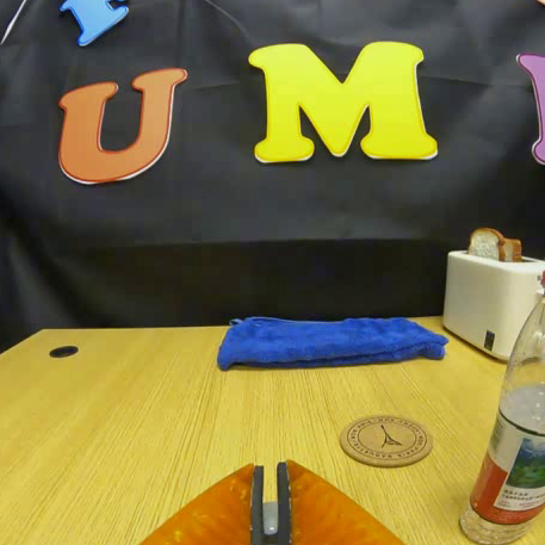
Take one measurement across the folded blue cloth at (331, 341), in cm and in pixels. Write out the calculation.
Actual span ≈ 34.7 cm
Opposite edges: (220, 344), (446, 338)
Span in the image = sqrt((446 - 220)^2 + (344 - 338)^2) = 226 px
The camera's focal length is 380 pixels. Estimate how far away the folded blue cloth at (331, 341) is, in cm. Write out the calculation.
Depth = focal length * actual span / span in the image = 380 * 34.7 / 226 = 58.3 cm
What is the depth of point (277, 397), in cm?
45.1
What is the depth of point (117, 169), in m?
0.683
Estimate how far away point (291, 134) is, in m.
0.638
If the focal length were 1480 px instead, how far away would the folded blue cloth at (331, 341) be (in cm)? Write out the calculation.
Depth = focal length * actual span / span in the image = 1480 * 34.7 / 226 = 227.2 cm
